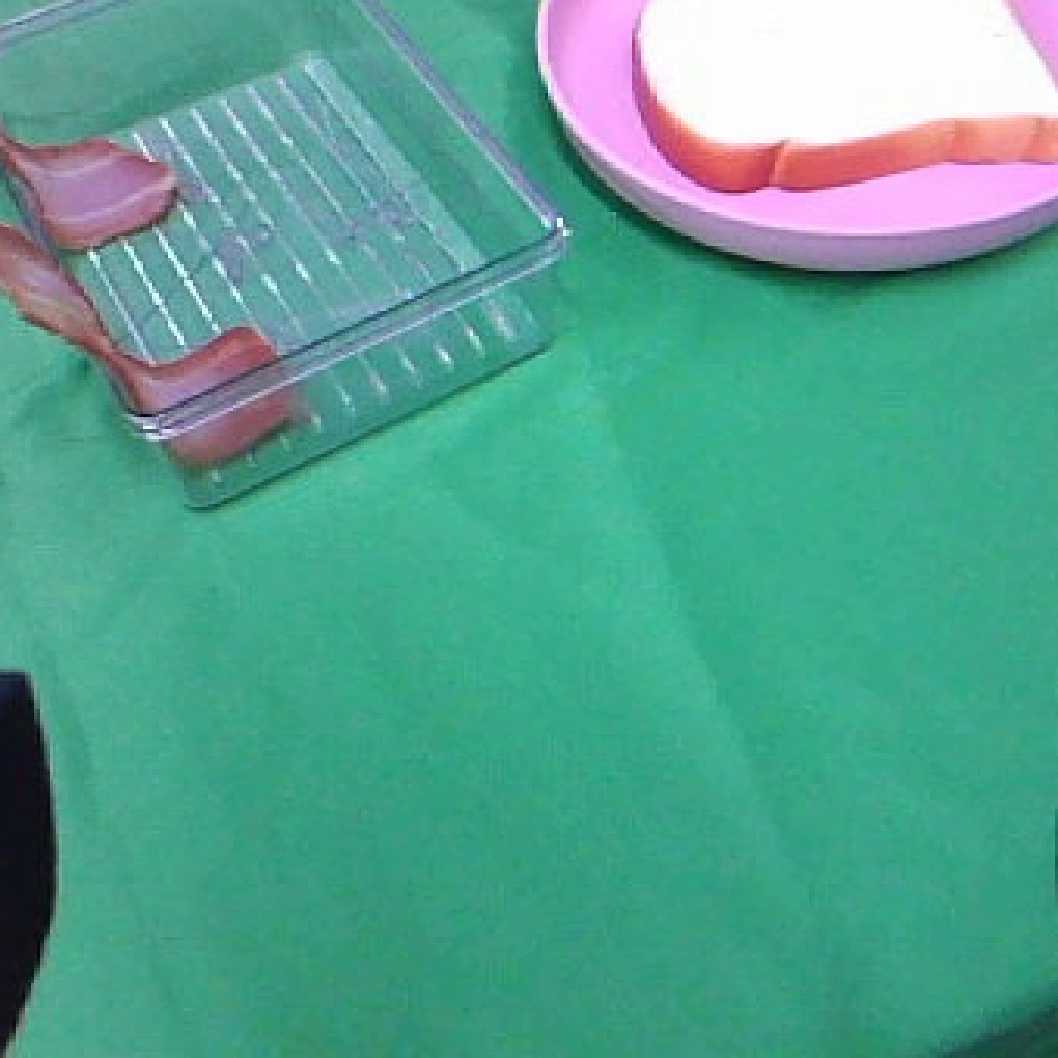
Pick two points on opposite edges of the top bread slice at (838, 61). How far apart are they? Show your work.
True size ≈ 13.2 cm
Edges: (635, 85), (1031, 40)
Apparent size = √((1031 - 635)² + (85 - 40)²) = 399 px
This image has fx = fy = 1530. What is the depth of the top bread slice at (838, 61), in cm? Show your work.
Distance = focal length × true size / apparent size = 1530 × 13.2 / 399 = 50.6 cm
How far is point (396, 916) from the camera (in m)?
0.36
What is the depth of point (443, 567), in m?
0.42
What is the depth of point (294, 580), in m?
0.42
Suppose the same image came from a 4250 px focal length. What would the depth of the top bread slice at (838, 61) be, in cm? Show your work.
Distance = focal length × true size / apparent size = 4250 × 13.2 / 399 = 140.6 cm
